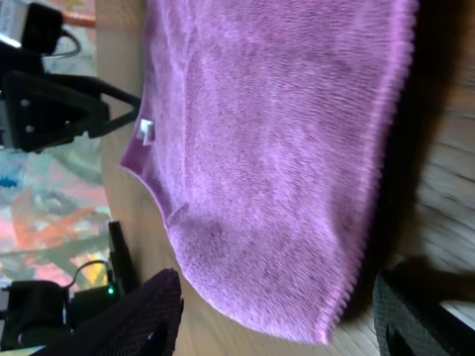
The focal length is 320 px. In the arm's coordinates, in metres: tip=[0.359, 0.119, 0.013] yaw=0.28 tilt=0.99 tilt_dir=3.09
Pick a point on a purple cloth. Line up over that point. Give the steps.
Purple cloth: at (276, 73)
Going straight down, the gripper lands at: (321, 278)
Offset right in the picture: about -0.038 m
Offset up in the picture: about 0.070 m
Picture right, in the arm's axes = (cos(yaw), sin(yaw)) = (cos(0.28), sin(0.28)) = (0.961, 0.276)
Picture up, in the arm's axes = (-sin(yaw), cos(yaw)) = (-0.276, 0.961)
Move = offset right * picture right + offset up * picture up = -0.038 * (0.961, 0.276) + 0.070 * (-0.276, 0.961) = (-0.056, 0.057) m
Target = tip + move = (0.359, 0.119) + (-0.056, 0.057) = (0.303, 0.176) m
Length of the move = sqrt((-0.056)^2 + 0.057^2) = 0.080 m
Already lined up (within 0.02 m)? 0.080 >= 0.02, so no
